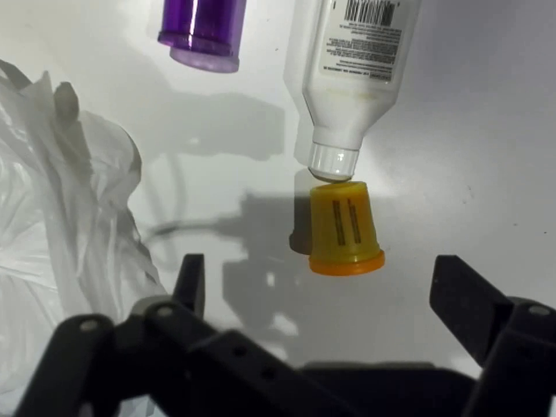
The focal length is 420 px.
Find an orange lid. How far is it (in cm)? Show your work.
Pixel: (345, 226)
Edge pixels: (340, 182), (348, 275)
Span in pixels = sqrt((348 - 340)^2 + (275 - 182)^2) = 93 px
Physical span ≈ 6.1 cm
Depth = focal length * physical span / span in pixels = 420 * 6.1 / 93 = 27.5 cm
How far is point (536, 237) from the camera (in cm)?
31.4
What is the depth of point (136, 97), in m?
0.293
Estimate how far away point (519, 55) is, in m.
0.277
